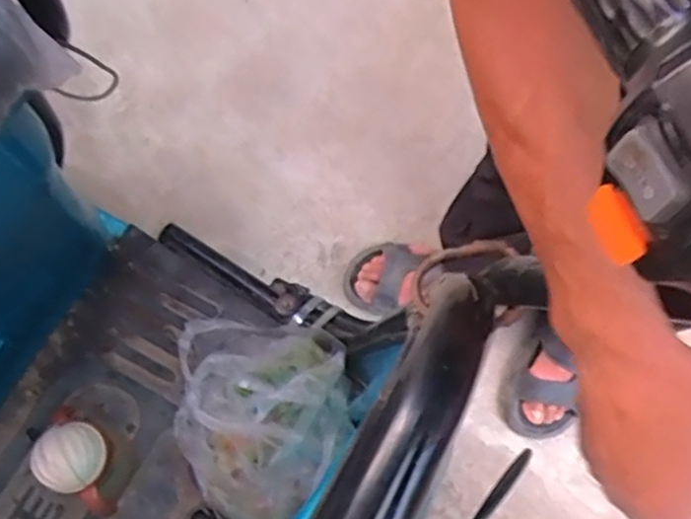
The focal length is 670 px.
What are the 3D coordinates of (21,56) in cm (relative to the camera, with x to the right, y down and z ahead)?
(-27.1, -16.9, 55.6)

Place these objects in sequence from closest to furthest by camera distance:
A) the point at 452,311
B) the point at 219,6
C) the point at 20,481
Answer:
the point at 452,311, the point at 20,481, the point at 219,6

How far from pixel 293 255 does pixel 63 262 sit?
16.80 inches

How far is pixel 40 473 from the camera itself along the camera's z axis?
2.134 ft

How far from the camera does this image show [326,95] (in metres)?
1.209

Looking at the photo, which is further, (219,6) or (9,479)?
(219,6)

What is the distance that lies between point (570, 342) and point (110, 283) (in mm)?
689

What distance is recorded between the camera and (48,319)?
824 millimetres

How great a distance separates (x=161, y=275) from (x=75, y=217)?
138 mm

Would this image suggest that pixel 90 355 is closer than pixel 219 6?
Yes

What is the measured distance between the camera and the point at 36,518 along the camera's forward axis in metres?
0.773

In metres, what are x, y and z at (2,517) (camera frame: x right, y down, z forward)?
(-0.405, 0.304, 0.770)

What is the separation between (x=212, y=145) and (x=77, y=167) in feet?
0.782

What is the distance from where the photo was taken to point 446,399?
0.332 metres

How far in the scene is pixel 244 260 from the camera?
3.765 feet

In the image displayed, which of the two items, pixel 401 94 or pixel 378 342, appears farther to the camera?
pixel 401 94

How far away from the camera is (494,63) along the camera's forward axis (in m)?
0.353

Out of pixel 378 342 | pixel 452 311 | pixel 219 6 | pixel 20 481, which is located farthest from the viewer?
pixel 219 6

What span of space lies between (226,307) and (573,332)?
0.590 metres

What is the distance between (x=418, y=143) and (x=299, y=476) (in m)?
0.625

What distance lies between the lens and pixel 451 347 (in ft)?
1.152

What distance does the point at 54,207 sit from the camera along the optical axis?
76.7 centimetres

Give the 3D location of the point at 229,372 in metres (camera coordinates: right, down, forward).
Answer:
(-0.136, 0.132, 0.778)
